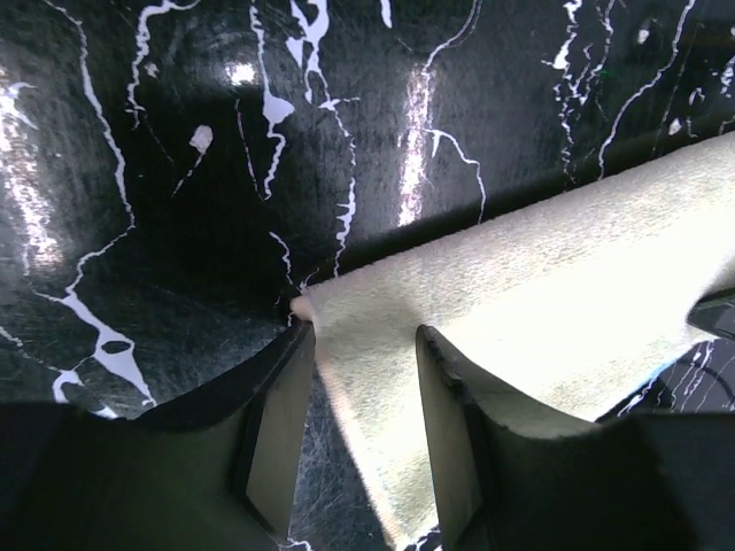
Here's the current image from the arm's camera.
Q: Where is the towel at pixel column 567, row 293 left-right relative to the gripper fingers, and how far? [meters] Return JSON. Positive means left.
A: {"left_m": -0.080}
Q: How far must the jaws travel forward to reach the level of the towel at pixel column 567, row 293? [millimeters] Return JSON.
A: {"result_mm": 29}
